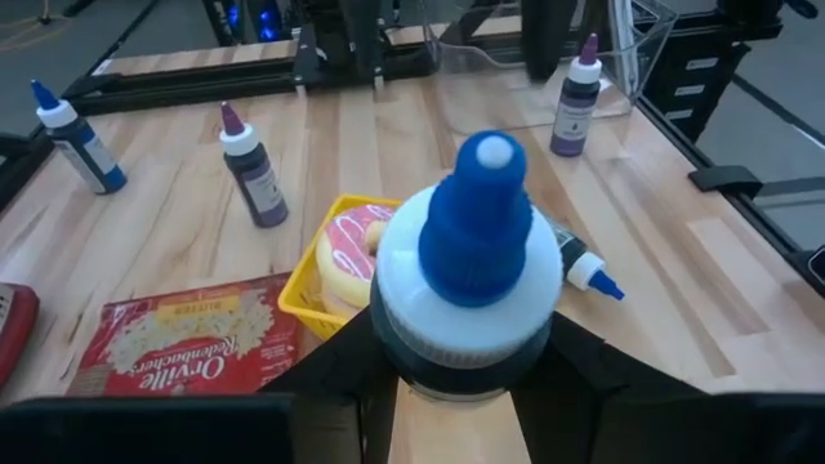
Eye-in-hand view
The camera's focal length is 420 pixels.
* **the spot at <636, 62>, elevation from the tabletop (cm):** 5.0
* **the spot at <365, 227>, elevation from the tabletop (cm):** 7.1
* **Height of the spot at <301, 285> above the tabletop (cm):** 5.2
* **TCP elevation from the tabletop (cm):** 18.4
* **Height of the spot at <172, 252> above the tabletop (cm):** 0.0
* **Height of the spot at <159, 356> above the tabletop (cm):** 1.6
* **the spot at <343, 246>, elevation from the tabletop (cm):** 7.5
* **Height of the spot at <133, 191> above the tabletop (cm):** 0.0
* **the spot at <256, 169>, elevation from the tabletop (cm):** 6.6
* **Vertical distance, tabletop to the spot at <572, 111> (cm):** 5.3
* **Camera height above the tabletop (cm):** 27.7
